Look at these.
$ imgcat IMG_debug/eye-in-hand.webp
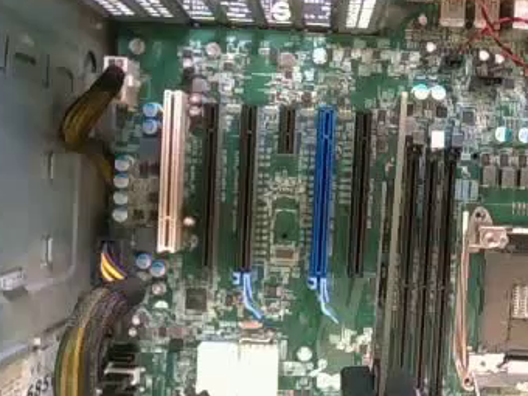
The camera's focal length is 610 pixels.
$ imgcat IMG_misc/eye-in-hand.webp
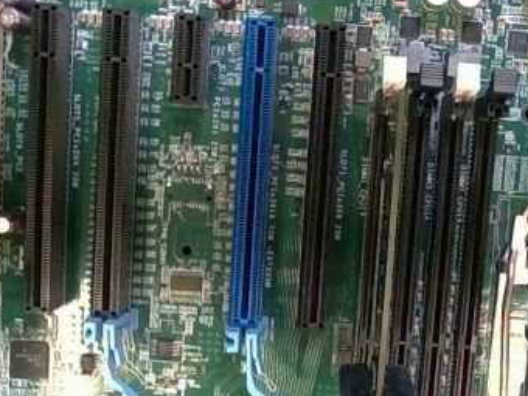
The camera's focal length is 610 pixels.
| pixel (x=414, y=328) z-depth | 7.3 inches. |
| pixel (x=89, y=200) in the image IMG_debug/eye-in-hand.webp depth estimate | 12.9 inches. |
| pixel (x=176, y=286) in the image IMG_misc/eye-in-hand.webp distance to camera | 7.5 inches. |
